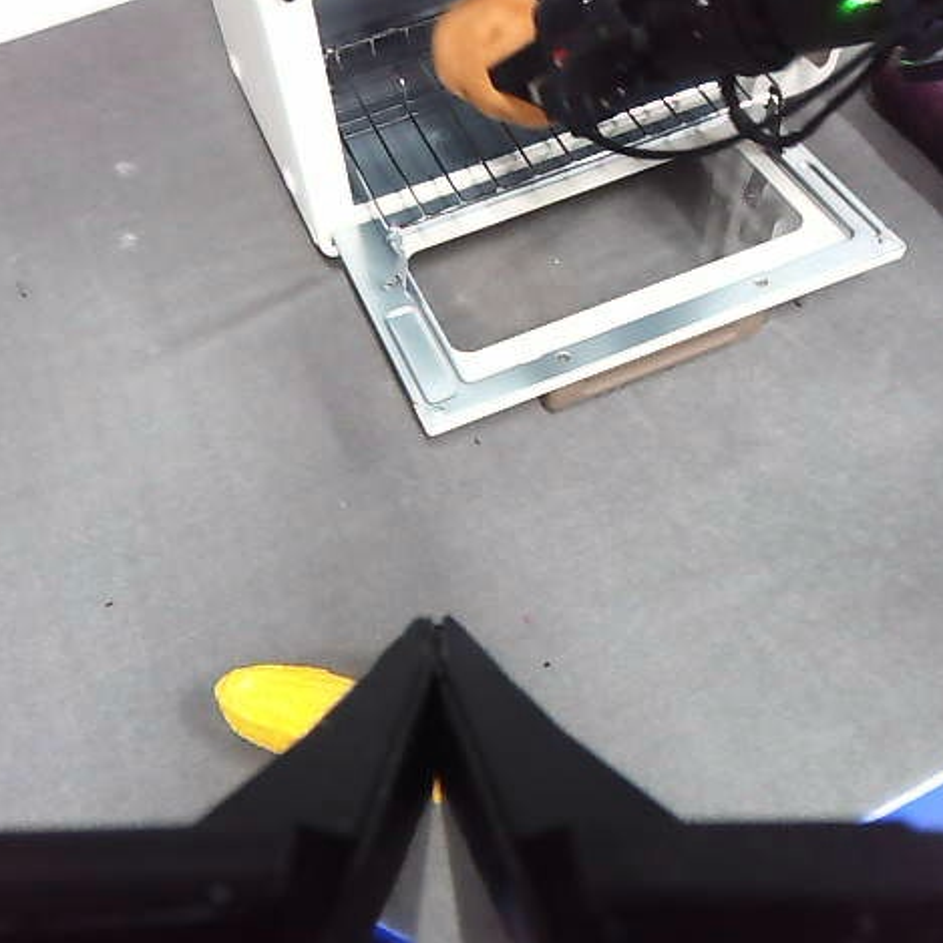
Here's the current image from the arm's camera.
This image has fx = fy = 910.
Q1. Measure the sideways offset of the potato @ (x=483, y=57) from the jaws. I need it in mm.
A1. 26 mm right.

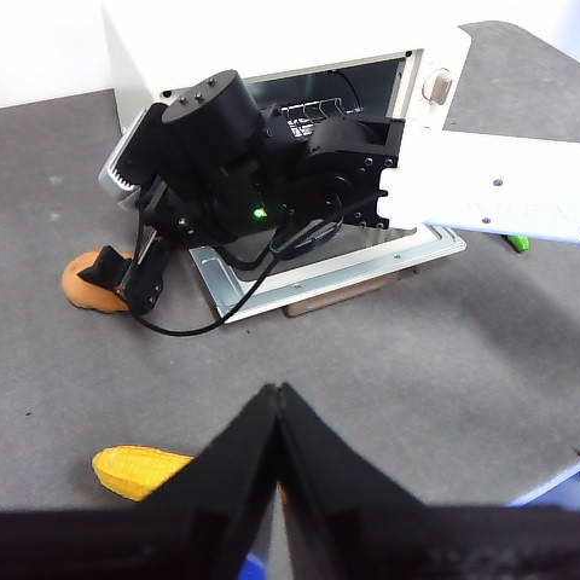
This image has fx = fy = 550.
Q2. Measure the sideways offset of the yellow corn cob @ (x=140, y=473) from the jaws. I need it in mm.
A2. 106 mm left.

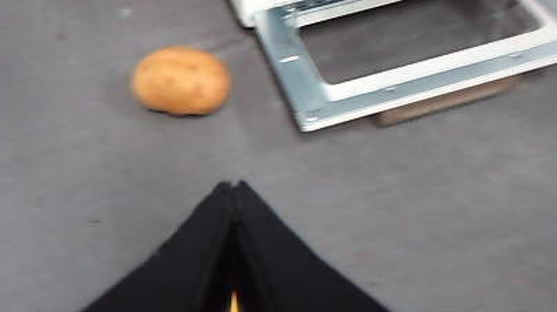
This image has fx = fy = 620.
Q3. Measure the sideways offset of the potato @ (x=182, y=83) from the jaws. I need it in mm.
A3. 46 mm left.

